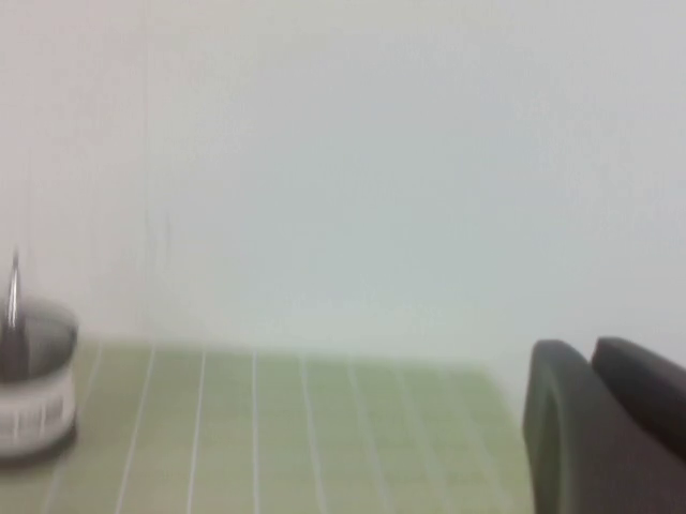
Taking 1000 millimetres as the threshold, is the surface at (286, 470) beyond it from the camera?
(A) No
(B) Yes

A

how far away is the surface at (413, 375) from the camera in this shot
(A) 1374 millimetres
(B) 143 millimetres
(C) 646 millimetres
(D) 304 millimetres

C

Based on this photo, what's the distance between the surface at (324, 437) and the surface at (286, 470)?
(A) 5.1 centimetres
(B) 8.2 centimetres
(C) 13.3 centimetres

A

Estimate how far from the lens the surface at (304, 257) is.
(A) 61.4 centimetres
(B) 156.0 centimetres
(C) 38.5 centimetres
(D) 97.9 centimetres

A

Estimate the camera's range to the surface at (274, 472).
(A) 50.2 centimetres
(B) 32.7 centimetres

A

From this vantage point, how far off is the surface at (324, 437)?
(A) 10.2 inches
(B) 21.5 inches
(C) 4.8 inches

B

